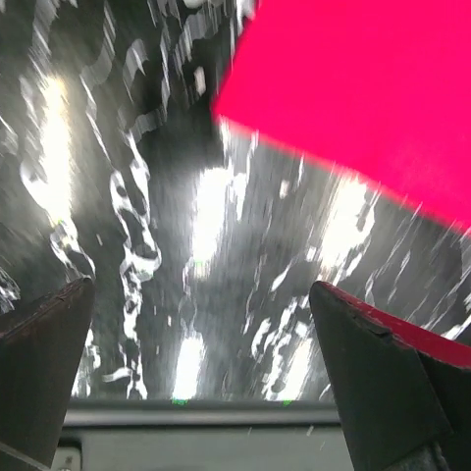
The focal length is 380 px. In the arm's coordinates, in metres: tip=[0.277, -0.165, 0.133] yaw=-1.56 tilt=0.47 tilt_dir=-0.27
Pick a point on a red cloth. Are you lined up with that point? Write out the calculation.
Red cloth: at (397, 92)
Where the gripper would land: (179, 197)
Gap right in the image: about 0.140 m
Gap up in the image: about 0.068 m
Image right, in the arm's axes = (cos(yaw), sin(yaw)) = (cos(-1.56), sin(-1.56)) = (0.011, -1.000)
Image up, in the arm's axes = (-sin(yaw), cos(yaw)) = (1.000, 0.011)
Move = gap right * image right + gap up * image up = 0.140 * (0.011, -1.000) + 0.068 * (1.000, 0.011) = (0.070, -0.139) m
New position = tip + move = (0.277, -0.165) + (0.070, -0.139) = (0.347, -0.304) m
Distance to move = sqrt(0.070^2 + (-0.139)^2) = 0.156 m
Lined up (within 0.02 m)? 0.156 >= 0.02, so no
